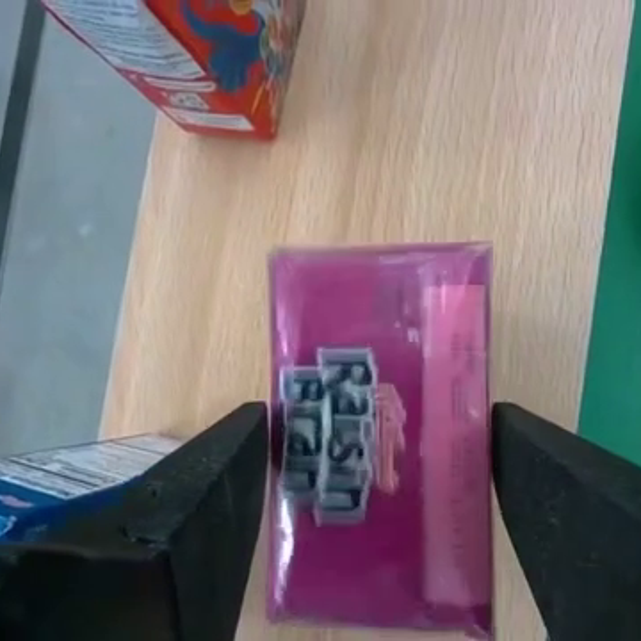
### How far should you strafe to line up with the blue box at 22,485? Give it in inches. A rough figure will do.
Left 3 in.

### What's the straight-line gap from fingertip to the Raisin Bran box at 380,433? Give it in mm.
~6 mm.

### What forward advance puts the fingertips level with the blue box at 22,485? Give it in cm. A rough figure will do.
~3 cm.

